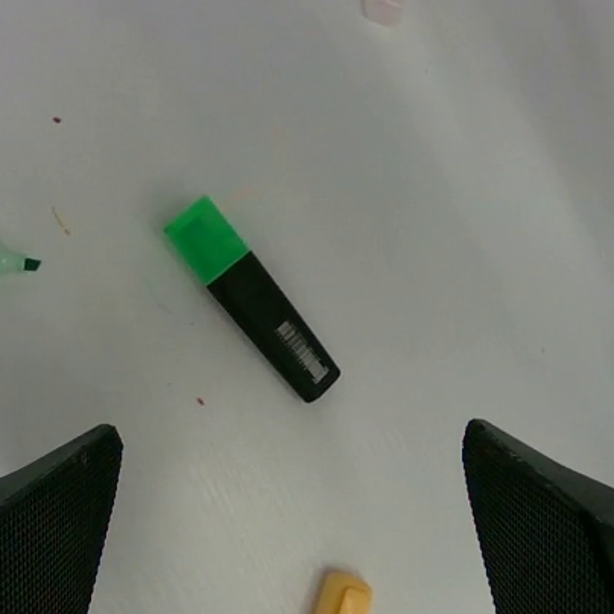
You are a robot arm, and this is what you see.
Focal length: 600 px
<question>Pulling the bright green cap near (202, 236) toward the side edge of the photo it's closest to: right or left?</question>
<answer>Left</answer>
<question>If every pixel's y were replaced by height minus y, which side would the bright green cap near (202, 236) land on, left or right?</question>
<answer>Left</answer>
